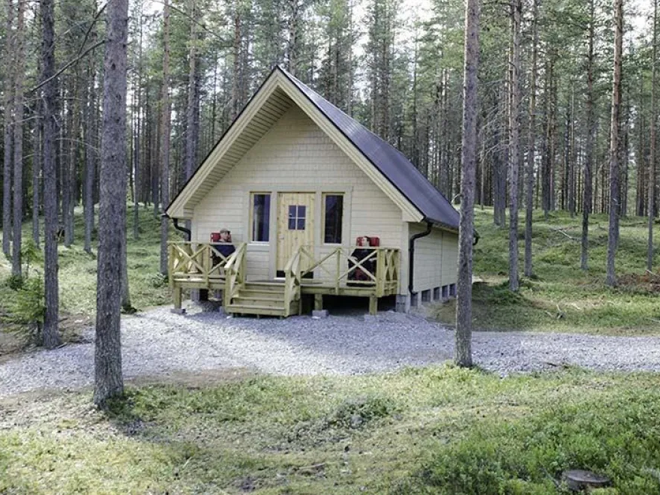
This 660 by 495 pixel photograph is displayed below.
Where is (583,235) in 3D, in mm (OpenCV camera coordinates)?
(10314, -471, 21935)

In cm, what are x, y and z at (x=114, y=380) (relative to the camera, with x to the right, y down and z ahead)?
(-259, 160, 655)

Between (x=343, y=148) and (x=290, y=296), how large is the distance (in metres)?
3.72

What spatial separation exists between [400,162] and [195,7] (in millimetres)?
8524

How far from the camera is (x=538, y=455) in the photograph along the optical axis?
13.4 feet

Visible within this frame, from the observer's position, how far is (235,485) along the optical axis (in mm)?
4338

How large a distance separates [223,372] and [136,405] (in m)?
2.07

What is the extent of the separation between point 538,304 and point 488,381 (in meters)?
9.83

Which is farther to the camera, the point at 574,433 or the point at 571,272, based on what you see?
the point at 571,272

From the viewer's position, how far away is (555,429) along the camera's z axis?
4504 millimetres

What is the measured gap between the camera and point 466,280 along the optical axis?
7.79 metres

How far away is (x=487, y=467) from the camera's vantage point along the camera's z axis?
13.0ft

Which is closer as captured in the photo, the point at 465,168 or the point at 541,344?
the point at 465,168

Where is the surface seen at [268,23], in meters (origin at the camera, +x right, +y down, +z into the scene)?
(-2.63, -9.65, 23.44)

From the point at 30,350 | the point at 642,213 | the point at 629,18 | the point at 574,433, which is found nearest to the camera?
the point at 574,433

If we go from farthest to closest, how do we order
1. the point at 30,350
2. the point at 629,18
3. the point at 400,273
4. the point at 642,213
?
the point at 642,213
the point at 629,18
the point at 400,273
the point at 30,350

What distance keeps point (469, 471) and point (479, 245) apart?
2536cm

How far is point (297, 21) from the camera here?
77.3 ft

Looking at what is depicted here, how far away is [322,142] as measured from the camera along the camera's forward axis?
45.8 feet

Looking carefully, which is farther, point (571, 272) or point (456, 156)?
point (456, 156)

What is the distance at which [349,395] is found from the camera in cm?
669

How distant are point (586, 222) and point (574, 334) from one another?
11.7 meters

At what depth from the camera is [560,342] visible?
10484mm
